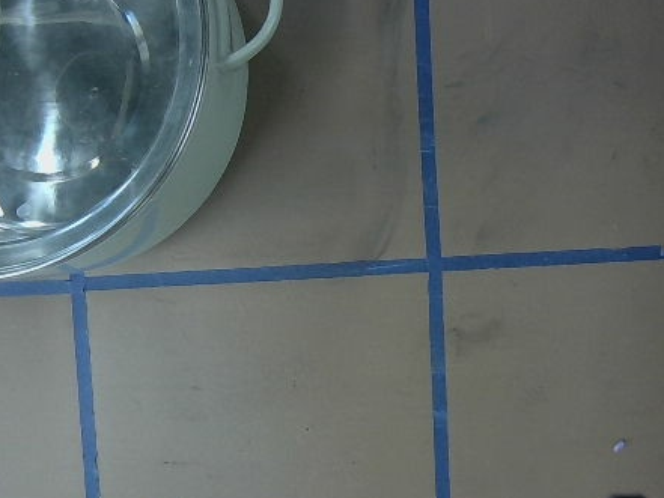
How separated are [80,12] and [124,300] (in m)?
0.191

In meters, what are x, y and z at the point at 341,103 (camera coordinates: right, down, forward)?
(0.006, -0.098, 0.465)

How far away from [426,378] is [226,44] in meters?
0.255

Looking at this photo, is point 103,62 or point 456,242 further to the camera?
point 456,242

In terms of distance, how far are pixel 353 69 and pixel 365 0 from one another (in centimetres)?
4.6

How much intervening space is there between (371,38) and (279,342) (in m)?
0.213

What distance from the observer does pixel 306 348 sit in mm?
475

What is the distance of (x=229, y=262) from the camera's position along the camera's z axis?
18.63 inches

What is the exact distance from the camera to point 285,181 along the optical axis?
469 millimetres

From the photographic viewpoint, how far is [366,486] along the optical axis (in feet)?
1.575

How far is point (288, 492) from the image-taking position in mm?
482

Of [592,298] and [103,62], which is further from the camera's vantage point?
[592,298]

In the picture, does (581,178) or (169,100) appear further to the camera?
(581,178)

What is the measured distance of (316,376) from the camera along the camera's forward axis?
0.476 metres

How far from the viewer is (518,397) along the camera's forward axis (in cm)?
47.4

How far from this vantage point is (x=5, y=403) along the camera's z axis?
0.483 meters

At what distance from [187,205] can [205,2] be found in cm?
11.9

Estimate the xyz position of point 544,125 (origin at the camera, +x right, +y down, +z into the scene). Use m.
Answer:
(0.142, -0.082, 0.462)

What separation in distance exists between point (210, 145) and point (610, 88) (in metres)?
0.268

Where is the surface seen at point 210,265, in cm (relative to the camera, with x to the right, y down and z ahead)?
(-8.3, 1.1, 47.4)

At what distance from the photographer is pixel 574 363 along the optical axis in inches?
18.55
